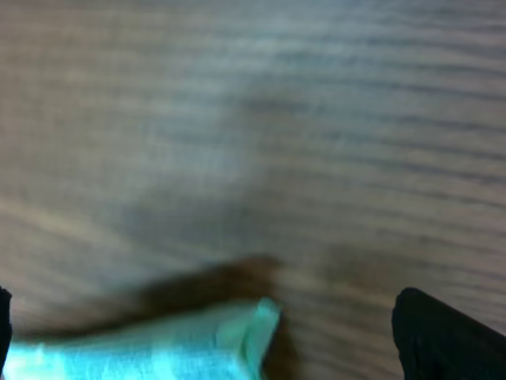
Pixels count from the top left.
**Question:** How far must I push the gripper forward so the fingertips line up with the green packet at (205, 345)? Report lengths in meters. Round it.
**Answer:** 0.04 meters

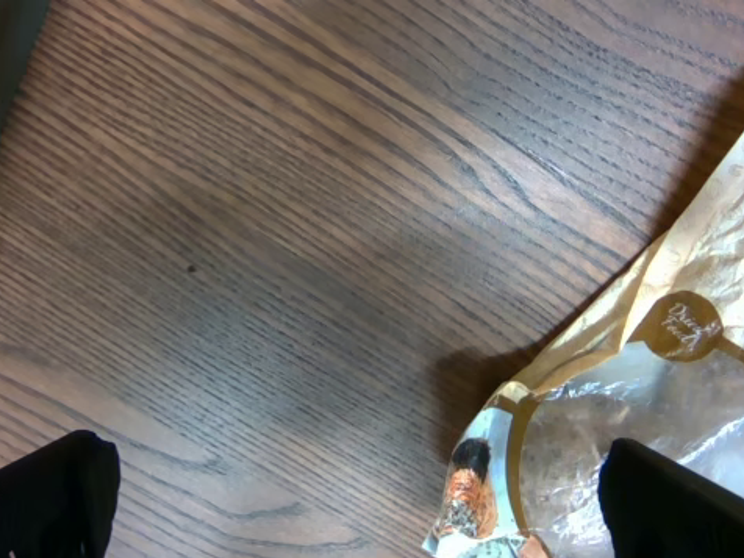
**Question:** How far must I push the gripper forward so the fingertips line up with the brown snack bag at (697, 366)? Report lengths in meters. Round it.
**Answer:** 0.06 meters

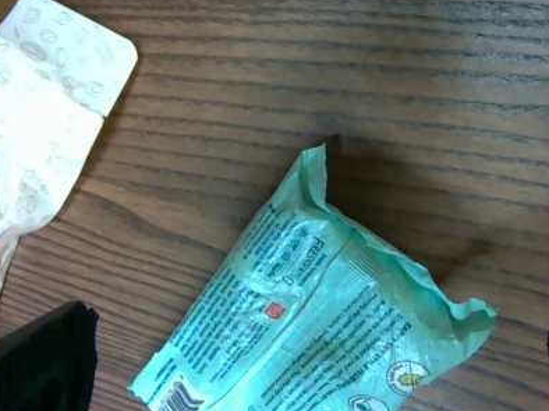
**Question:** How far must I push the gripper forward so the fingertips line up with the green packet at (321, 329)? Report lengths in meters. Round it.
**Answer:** 0.03 meters

